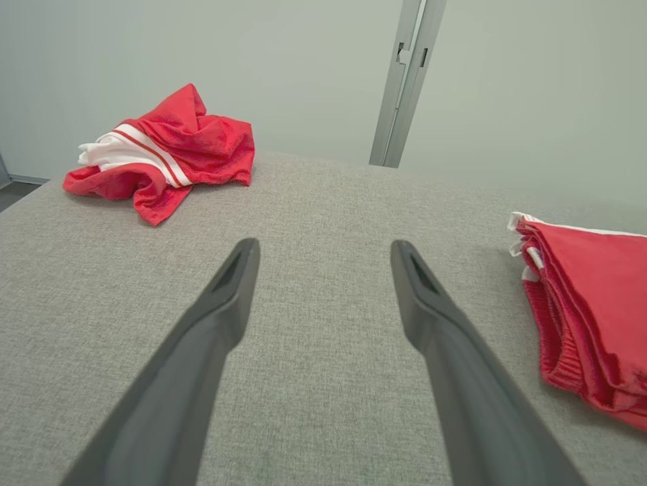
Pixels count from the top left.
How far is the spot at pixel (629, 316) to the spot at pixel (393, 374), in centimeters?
Roughly 15.1 centimeters.
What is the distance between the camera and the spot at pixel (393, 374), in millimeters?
Roughly 203 millimeters.
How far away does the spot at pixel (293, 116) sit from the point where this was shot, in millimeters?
Roughly 728 millimeters.
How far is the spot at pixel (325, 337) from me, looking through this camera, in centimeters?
Roughly 21.5 centimeters.
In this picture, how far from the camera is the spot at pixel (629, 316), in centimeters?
Roughly 20.3 centimeters.
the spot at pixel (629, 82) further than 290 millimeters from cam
Yes.
